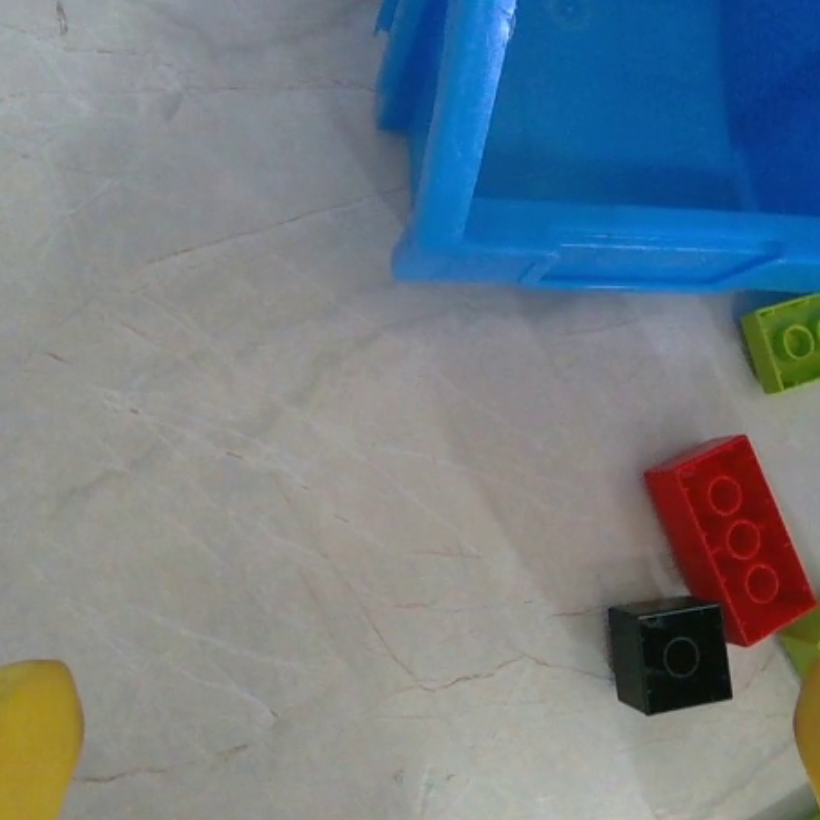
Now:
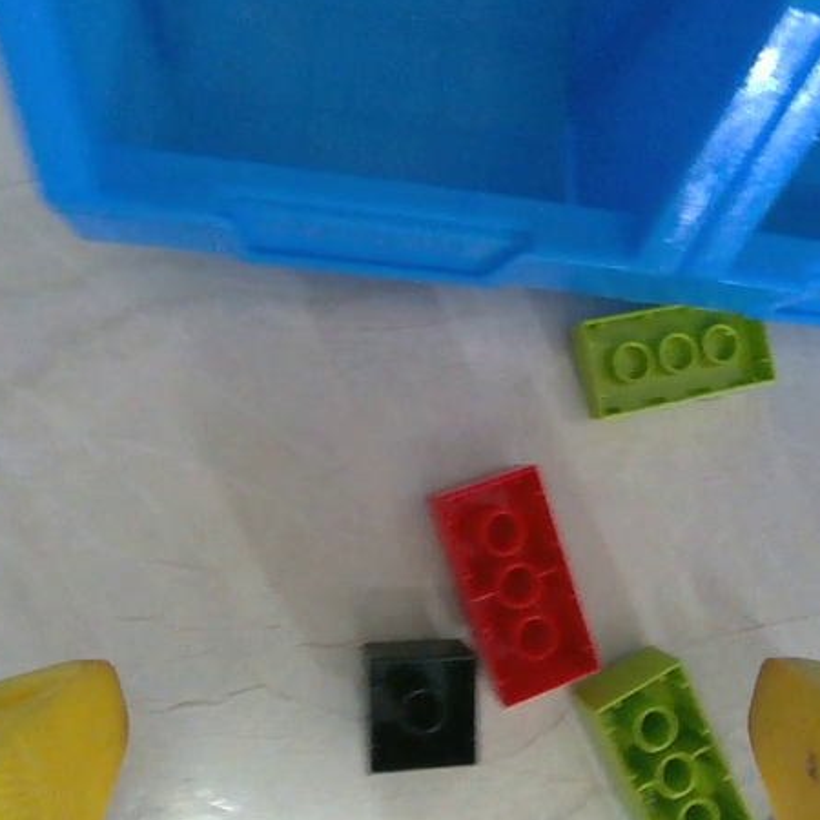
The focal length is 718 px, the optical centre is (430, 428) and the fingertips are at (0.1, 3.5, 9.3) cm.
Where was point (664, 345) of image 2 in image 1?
out of view
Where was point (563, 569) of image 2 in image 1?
[779, 521]
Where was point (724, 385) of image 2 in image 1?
out of view
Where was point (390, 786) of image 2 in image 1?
[639, 735]
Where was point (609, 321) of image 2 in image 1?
[775, 309]
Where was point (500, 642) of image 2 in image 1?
[733, 590]
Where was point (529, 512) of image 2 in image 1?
[744, 476]
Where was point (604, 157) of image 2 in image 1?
[791, 171]
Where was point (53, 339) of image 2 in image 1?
[317, 361]
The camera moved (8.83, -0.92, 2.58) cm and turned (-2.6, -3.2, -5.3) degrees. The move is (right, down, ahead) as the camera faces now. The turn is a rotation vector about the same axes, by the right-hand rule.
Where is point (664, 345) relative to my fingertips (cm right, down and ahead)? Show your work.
In image 1: out of view, so can't triangulate
Estimated depth ~ 23.2 cm
Right of the camera = (x - centre x) * depth / focal length = (664 - 430) * 23.2 / 718 = 7.6 cm
Down from the camera = (y - centre y) * depth / focal length = (345 - 428) * 23.2 / 718 = -2.7 cm
From the fingertips = (right, down, depth) - fingertips = (7.6, -2.7, 23.2) - (0.1, 3.5, 9.3) = (7.5, -6.2, 13.9) cm
Between the fingers? no
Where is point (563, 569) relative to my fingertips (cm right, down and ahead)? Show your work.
In image 1: (779, 521)
Lens distortion: small
With the camera's turn undone = (779, 521) rotated by (2.6, 3.2, 5.3) degrees = (819, 525)
Shift in x = 819 - 563 = 256 px
Pixels from centre = 819 - 430 = 389 px
Depth = (focal length * move right - pixels from centre * move ahead) / shift = (718 * 8.83 - 389 * 2.58) / 256 = (6339.94 - 1003.62) / 256 = 5336.32 / 256 = 20.8 cm
Right of the camera = (x - centre x) * depth / focal length = (563 - 430) * 20.8 / 718 = 3.9 cm
Down from the camera = (y - centre y) * depth / focal length = (569 - 428) * 20.8 / 718 = 4.1 cm
From the fingertips = (right, down, depth) - fingertips = (3.9, 4.1, 20.8) - (0.1, 3.5, 9.3) = (3.8, 0.6, 11.5) cm
Between the fingers? no
